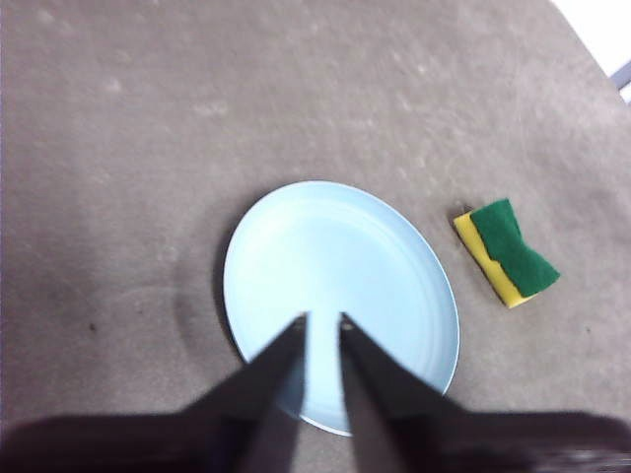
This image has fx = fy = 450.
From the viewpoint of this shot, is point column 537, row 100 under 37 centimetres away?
No.
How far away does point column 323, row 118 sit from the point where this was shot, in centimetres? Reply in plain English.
The z-distance from the camera to point column 323, row 118 is 46.2 centimetres.
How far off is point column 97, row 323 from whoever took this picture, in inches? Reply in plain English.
The distance between the lens and point column 97, row 323 is 10.9 inches.
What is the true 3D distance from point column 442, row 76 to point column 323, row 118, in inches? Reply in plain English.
Point column 442, row 76 and point column 323, row 118 are 9.4 inches apart.
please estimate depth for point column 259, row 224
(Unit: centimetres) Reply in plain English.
Relative to the camera, point column 259, row 224 sits at a depth of 34.4 centimetres.
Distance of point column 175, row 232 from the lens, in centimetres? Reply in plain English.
From the lens, point column 175, row 232 is about 32.9 centimetres away.
